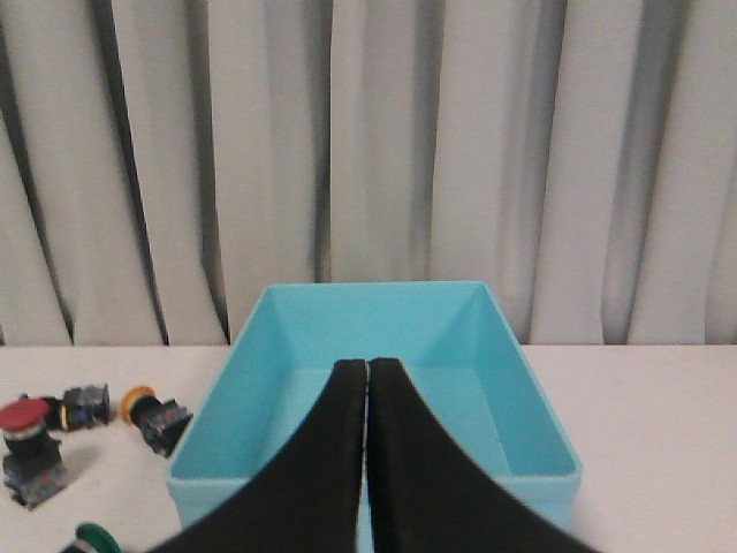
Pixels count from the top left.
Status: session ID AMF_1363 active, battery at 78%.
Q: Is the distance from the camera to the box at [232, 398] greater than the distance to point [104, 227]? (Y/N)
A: N
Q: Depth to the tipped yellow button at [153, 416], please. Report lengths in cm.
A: ~52.0cm
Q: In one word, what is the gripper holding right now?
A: Nothing
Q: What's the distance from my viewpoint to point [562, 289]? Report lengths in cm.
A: ~65.1cm
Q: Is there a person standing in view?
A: No, there is nobody in view.
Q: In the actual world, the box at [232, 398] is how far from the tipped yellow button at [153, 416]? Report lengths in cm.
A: ~11.0cm
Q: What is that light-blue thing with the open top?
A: It is an open rectangular bin.
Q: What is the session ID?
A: AMF_1363
